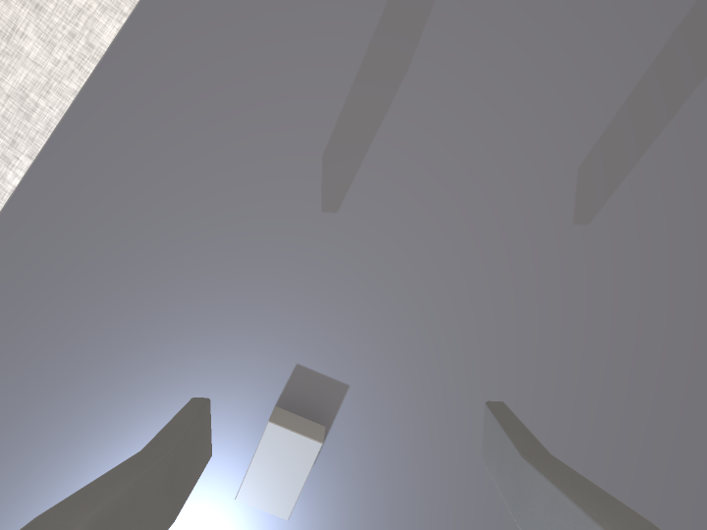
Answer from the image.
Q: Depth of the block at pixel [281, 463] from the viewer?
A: Roughly 18.1 cm.
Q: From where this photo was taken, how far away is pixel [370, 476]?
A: Roughly 19.7 cm.
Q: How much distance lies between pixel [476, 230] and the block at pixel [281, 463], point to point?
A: Roughly 13.3 cm.
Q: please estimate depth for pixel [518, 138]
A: Roughly 17.7 cm.
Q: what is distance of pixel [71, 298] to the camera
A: Roughly 18.8 cm.
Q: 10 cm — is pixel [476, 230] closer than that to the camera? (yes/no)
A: No.
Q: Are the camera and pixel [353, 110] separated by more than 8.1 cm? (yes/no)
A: Yes.
